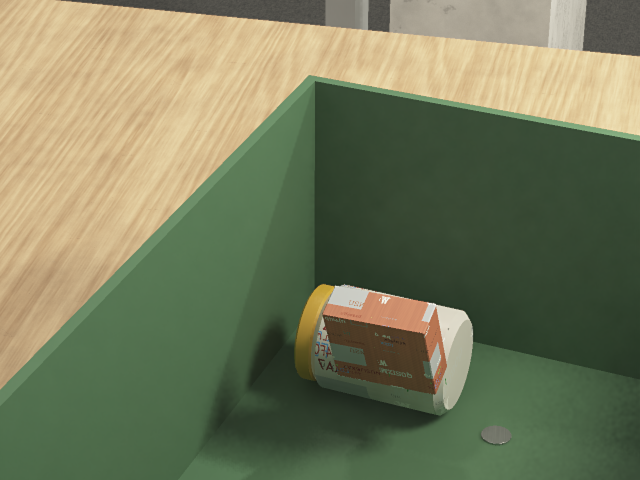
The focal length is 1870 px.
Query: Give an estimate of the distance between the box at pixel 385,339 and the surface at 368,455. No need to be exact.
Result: 0.1 meters.
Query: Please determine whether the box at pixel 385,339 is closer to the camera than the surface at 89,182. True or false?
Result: True.
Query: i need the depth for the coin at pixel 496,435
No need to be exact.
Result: 1.5 meters.
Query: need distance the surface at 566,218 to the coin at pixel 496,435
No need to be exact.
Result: 0.2 meters.
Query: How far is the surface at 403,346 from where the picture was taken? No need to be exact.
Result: 1.4 meters.
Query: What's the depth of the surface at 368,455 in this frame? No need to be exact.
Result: 1.5 meters.
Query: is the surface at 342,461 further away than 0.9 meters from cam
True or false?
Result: True.
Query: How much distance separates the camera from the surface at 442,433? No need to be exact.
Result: 1.5 meters.
